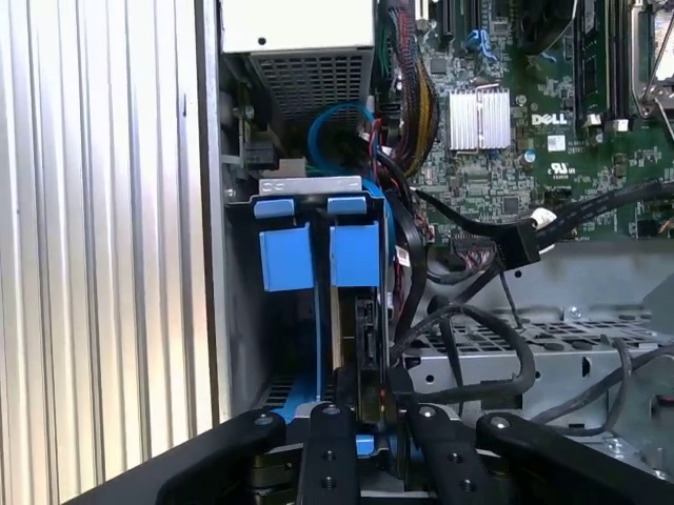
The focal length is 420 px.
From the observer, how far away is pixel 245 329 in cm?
21.4

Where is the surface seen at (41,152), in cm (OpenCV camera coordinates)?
(-24.2, -8.6, 33.6)

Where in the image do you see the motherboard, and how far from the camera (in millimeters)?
[506,146], 303 millimeters

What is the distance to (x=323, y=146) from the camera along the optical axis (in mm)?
249

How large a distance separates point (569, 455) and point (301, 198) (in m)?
0.13

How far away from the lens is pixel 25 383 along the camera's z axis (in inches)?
13.42

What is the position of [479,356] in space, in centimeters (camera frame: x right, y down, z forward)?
(8.1, 5.7, 23.7)

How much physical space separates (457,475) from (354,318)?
0.10 metres

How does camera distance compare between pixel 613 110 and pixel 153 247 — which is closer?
pixel 613 110

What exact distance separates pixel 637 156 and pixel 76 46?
0.45m

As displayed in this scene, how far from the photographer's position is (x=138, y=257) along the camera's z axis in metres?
0.34

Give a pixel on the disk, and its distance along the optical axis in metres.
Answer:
(354, 301), 0.185 metres

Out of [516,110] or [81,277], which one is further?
[81,277]

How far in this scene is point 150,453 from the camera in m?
0.34

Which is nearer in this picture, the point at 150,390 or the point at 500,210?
the point at 500,210

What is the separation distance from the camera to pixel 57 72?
335 millimetres

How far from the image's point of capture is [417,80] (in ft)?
0.77

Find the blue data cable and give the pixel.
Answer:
(313,139)

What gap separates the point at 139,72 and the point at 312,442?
0.34 m

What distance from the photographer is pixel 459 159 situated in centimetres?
30.9
